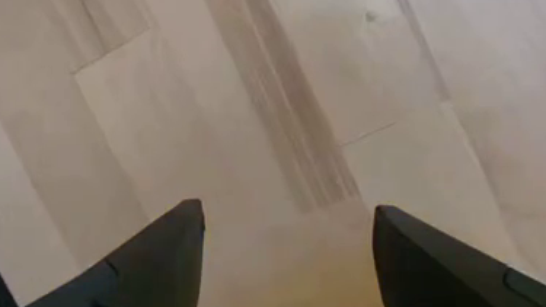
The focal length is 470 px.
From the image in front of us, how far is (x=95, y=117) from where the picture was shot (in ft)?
0.683

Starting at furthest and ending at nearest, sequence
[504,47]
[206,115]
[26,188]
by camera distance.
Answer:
[26,188]
[206,115]
[504,47]

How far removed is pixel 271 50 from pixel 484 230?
0.112 metres

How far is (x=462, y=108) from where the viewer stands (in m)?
0.185

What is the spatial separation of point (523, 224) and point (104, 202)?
0.179 m

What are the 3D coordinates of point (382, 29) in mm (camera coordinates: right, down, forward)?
(42, -48, 183)

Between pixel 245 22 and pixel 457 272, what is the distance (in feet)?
0.465

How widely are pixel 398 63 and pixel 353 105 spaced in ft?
0.077

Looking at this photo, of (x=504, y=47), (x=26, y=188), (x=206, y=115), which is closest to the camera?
(x=504, y=47)

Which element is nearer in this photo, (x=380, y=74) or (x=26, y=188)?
(x=380, y=74)

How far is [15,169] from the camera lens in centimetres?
22.0

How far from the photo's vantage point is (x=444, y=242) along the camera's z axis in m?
0.086

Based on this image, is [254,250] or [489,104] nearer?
[489,104]

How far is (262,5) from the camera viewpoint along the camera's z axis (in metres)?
0.188

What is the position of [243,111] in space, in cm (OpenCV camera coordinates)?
(-1.2, -1.8, 19.8)

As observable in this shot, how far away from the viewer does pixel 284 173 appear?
0.660ft

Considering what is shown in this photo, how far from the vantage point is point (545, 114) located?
0.182 meters

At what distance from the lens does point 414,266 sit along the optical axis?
87 mm

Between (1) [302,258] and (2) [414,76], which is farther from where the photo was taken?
(1) [302,258]

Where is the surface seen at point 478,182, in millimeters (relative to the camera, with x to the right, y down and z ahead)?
(80, 11, 190)

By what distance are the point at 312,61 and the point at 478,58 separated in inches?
2.45

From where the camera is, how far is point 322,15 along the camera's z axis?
7.29 inches
